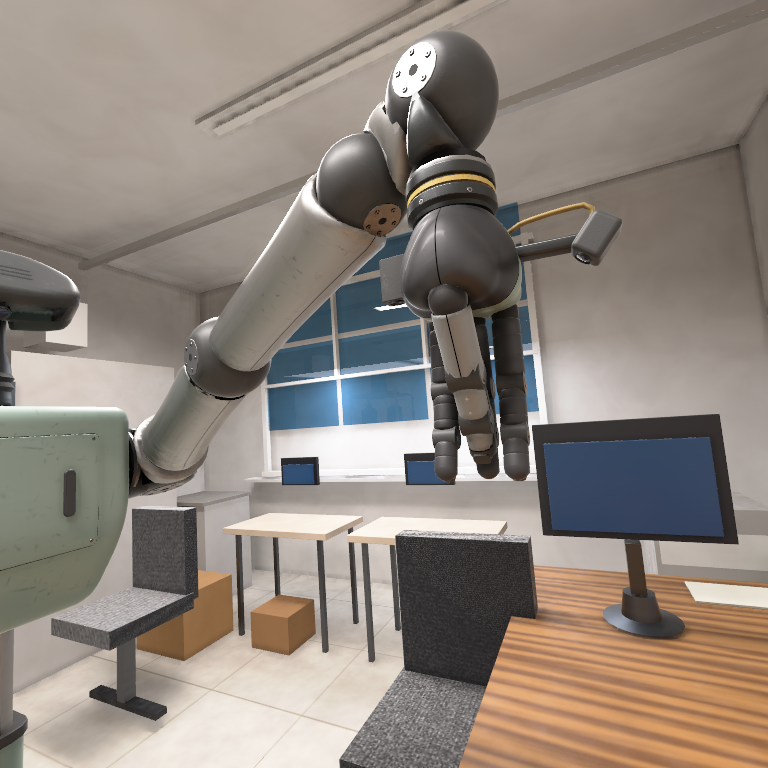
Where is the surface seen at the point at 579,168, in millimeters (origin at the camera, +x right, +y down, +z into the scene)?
(1335, -1472, 2836)

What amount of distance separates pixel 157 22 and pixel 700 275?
3.251m

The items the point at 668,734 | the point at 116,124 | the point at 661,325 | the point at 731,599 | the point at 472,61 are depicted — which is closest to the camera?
the point at 472,61

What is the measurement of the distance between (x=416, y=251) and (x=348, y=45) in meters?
2.058

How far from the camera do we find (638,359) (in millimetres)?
2854

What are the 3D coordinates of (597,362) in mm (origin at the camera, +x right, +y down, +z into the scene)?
(1522, -153, 2961)

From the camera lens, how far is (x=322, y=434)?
3.926 meters

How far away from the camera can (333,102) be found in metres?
2.113

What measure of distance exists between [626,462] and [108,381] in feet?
10.568

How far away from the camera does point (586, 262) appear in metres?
0.250

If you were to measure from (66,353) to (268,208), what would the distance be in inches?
82.82

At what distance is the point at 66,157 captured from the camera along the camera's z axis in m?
2.379

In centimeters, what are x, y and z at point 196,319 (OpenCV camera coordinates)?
(-211.5, -72.7, 468.3)

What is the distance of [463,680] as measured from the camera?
131.0 cm

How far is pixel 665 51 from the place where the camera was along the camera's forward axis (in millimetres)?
1758

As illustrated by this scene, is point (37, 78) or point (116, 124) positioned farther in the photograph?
point (116, 124)

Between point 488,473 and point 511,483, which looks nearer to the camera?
point 488,473

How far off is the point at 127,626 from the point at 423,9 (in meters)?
2.924

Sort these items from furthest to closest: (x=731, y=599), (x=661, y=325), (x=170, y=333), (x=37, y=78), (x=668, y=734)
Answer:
(x=170, y=333) → (x=661, y=325) → (x=37, y=78) → (x=731, y=599) → (x=668, y=734)

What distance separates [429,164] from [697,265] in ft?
10.759

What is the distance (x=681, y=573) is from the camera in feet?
6.564

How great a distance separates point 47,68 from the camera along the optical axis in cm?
181.3

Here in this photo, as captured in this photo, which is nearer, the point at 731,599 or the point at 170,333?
the point at 731,599
